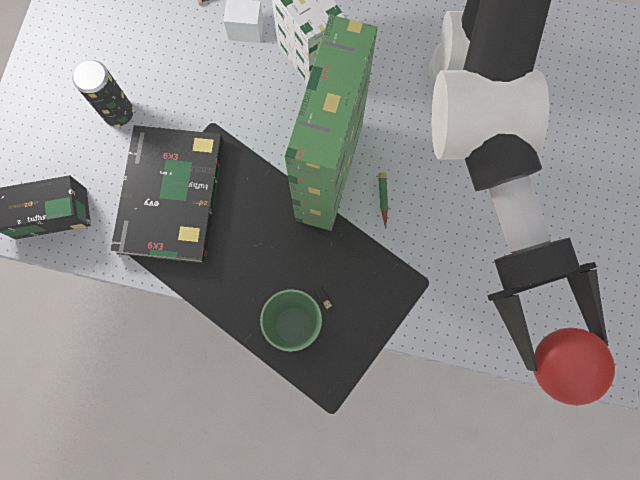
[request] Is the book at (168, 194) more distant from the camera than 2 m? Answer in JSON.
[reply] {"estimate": false}
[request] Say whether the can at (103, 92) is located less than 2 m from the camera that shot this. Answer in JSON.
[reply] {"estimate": true}
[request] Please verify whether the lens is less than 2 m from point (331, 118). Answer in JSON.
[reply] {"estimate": true}
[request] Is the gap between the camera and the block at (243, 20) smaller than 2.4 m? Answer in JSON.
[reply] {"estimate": true}
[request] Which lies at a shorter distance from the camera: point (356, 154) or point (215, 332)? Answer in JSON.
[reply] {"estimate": "point (356, 154)"}
